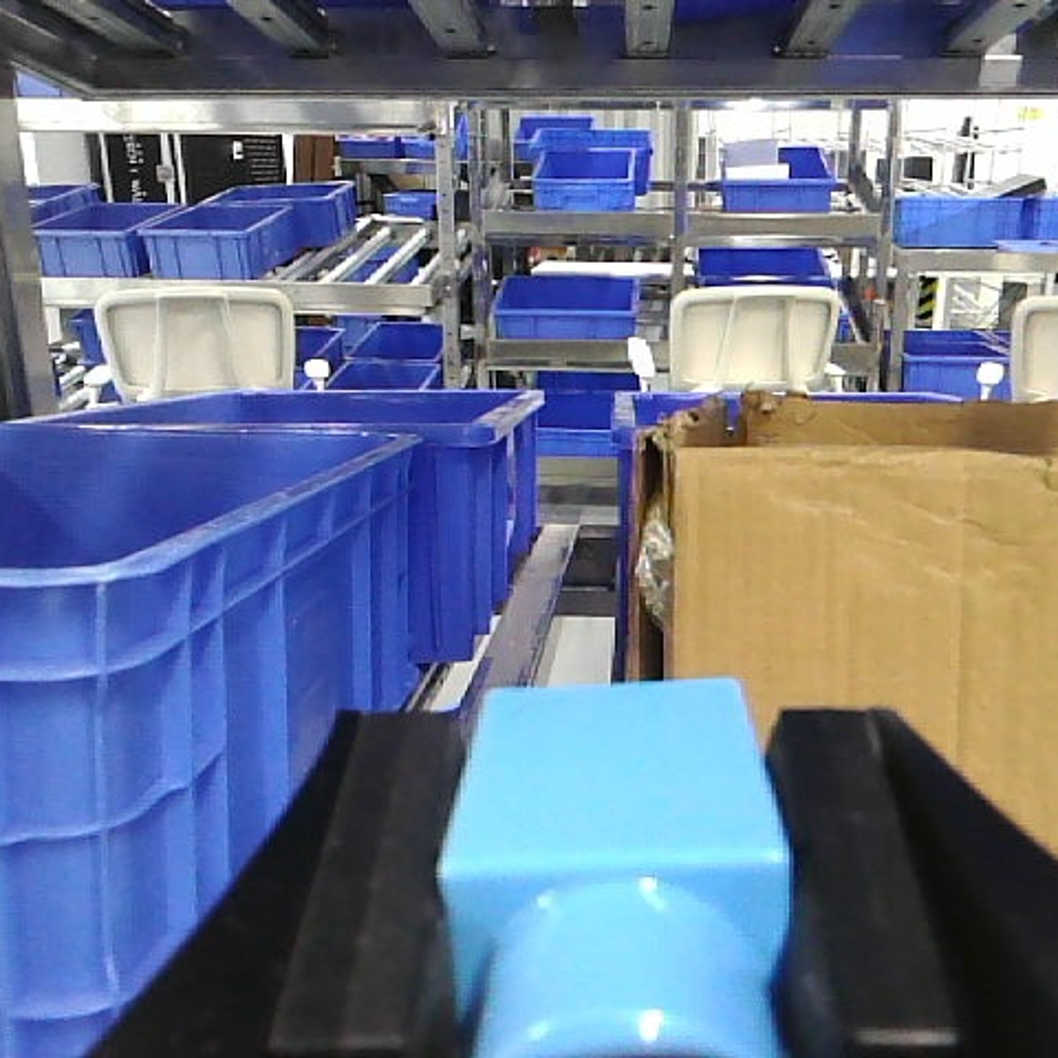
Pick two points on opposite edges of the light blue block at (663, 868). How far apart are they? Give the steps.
Physical span: about 2.8 cm
Endpoints: (439, 868), (790, 868)
Apparent span = 790 - 439 = 351 px
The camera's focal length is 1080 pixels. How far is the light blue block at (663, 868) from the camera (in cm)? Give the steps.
Depth = focal length * physical span / apparent span = 1080 * 2.8 / 351 = 8.6 cm
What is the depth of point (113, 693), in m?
0.312
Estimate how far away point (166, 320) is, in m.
2.349
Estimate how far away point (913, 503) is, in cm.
38.8
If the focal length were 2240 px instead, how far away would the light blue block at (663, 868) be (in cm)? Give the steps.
Depth = focal length * physical span / apparent span = 2240 * 2.8 / 351 = 17.9 cm
